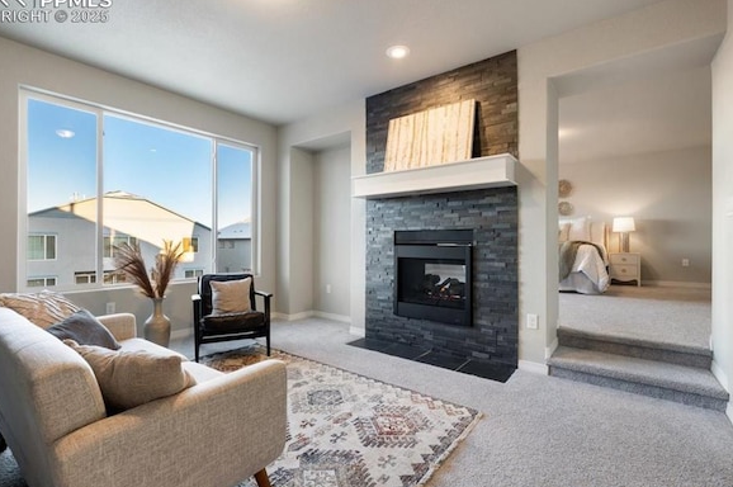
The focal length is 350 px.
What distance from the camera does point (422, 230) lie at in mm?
3599

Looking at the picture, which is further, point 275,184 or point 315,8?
point 275,184

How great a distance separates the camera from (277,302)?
4987 mm

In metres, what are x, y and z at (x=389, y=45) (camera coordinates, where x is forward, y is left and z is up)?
(2.99, -0.20, 1.69)

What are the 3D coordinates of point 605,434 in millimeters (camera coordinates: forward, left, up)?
(2018, -1374, -1100)

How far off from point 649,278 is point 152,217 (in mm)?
8218

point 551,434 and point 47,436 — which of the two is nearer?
point 47,436

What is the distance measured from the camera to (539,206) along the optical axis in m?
2.97

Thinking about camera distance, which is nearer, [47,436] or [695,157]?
[47,436]

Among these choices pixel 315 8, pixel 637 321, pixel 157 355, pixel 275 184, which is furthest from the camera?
pixel 275 184

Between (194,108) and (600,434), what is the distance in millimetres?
4808

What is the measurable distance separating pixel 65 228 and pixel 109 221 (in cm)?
37

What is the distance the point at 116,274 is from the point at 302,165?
8.81ft

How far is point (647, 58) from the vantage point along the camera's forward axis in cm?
268

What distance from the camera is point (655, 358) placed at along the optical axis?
2786 millimetres

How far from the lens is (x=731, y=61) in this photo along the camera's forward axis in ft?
7.41

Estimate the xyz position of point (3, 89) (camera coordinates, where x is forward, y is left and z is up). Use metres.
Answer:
(2.81, 2.99, 1.27)

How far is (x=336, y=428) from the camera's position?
2.04m

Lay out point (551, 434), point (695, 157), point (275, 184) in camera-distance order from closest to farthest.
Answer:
point (551, 434) < point (275, 184) < point (695, 157)

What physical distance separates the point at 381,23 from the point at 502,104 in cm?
128

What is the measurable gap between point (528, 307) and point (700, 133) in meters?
5.05

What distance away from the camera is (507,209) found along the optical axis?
3.10 m

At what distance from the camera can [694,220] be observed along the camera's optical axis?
20.4 ft
